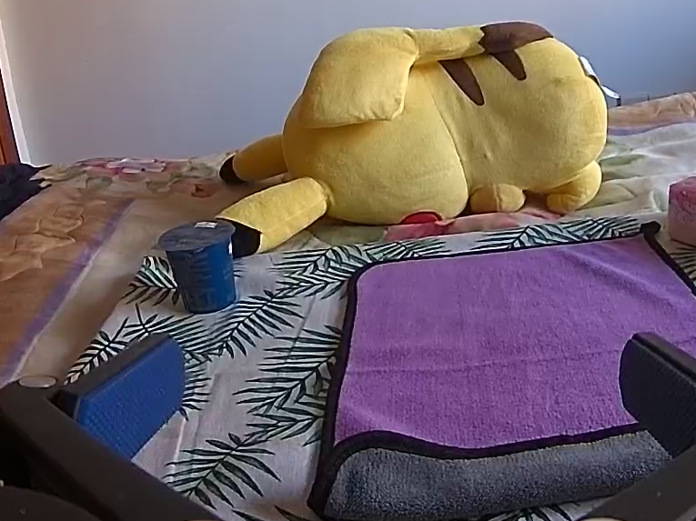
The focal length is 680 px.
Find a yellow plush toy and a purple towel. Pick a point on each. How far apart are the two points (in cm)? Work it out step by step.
Yellow plush toy: pixel (402, 121), depth ≈ 75.6 cm
Purple towel: pixel (483, 363), depth ≈ 46.3 cm
Offset in the image plane ≈ 20.4 cm
Depth offset = 75.6 − 46.3 = 29.3 cm
Straight-line distance = √(offset in the image plane² + depth offset²) = √(20.4² + 29.3²) = 35.7 cm
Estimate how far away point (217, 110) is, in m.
1.842
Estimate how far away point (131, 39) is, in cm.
176.8
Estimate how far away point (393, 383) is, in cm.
45.0
